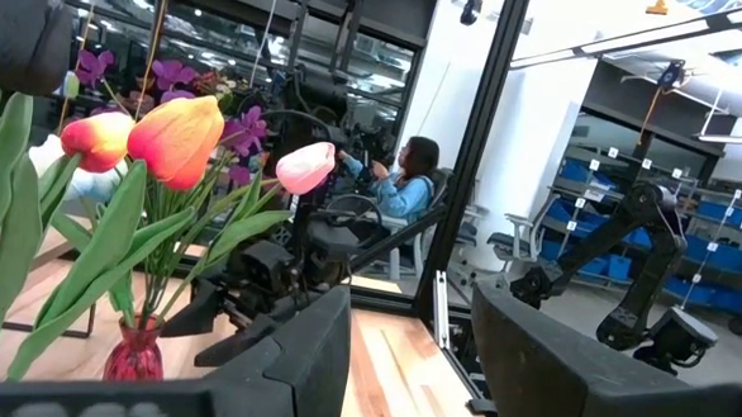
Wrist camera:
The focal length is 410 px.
(1) If a card slides sideways across the lens and the dark tulip @ (19, 27) is still visible after the pink tulip @ (304, 169) is hidden, which side did the card come from, left or right?
Solution: right
(2) On a slide of this picture viewed from its printed side, which way from the dark tulip @ (19, 27) is the pink tulip @ (304, 169), right or left?
Solution: right
(3) Would a gripper entering from the right border of the photo reach the leaf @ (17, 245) sooner than one entering from the left border?
Solution: no
(4) Suppose the pink tulip @ (304, 169) were placed in the leaf's spot. Would it appear larger in the camera image than it does now?
Solution: yes
(5) To move the leaf to the centre of the picture, should it be slid left or right?
Solution: right
(6) Suppose the pink tulip @ (304, 169) and the leaf were shifted, keeping their distances from the camera, so it looked straight through both. Which would be at the back, the leaf or the pink tulip @ (304, 169)?
Solution: the pink tulip
